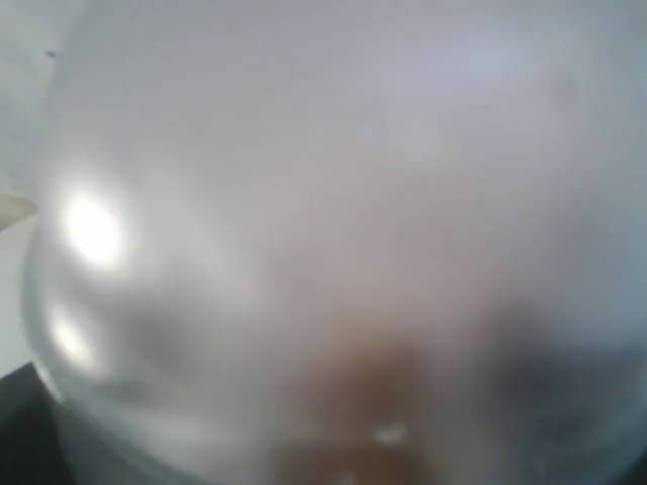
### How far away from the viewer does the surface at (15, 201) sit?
~15.8 inches.

